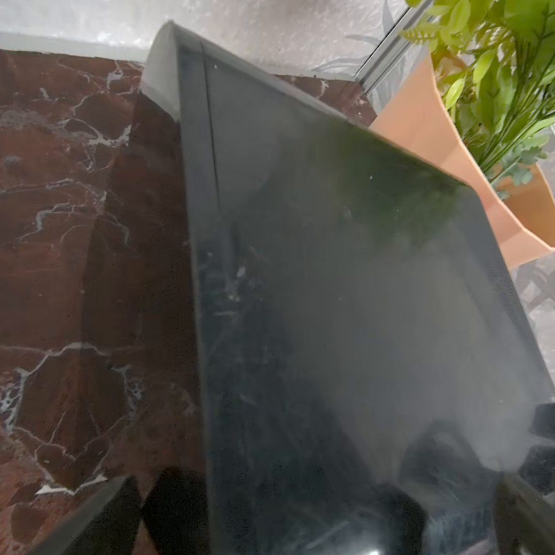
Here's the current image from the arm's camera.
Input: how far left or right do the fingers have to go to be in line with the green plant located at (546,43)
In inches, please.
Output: right 5.9
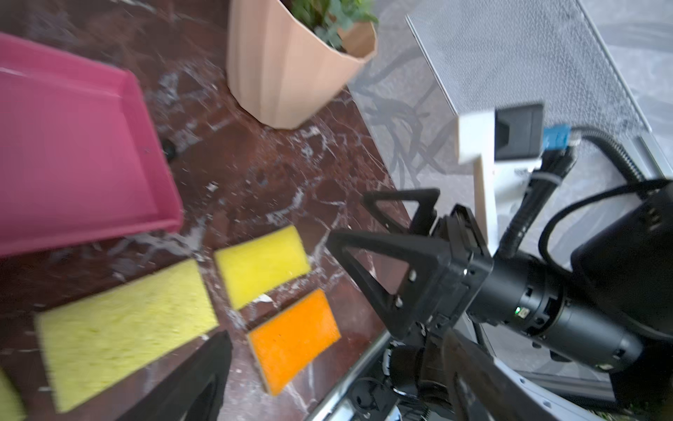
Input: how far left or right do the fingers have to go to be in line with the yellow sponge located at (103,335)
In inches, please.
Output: left 8.2
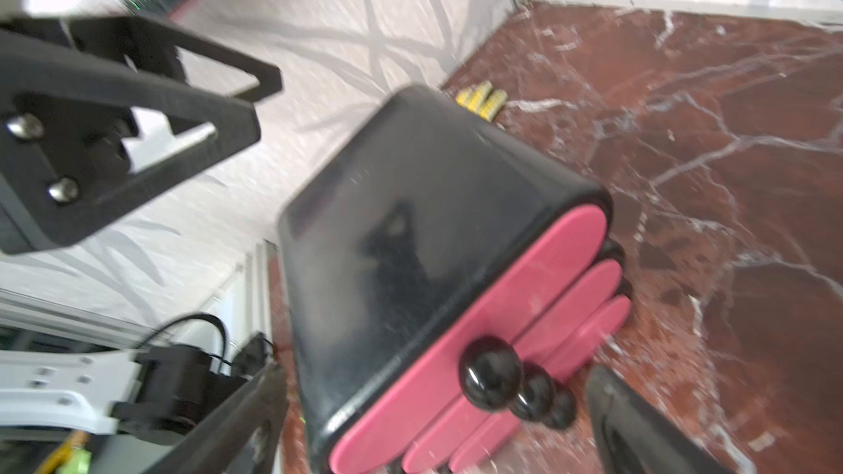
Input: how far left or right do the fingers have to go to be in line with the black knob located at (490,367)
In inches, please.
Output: right 1.0
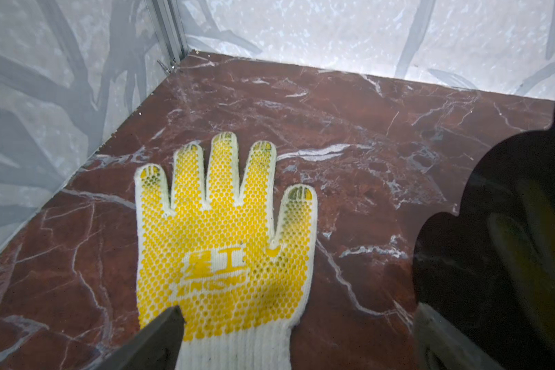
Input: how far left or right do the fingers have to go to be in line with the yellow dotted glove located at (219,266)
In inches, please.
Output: left 2.2
